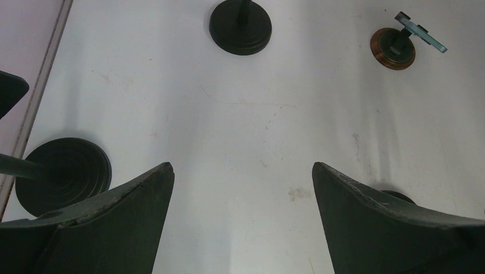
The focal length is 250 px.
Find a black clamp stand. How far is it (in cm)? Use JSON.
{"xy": [239, 24], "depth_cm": 43.1}
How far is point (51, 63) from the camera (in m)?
0.381
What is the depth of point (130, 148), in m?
0.363
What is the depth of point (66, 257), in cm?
6.2
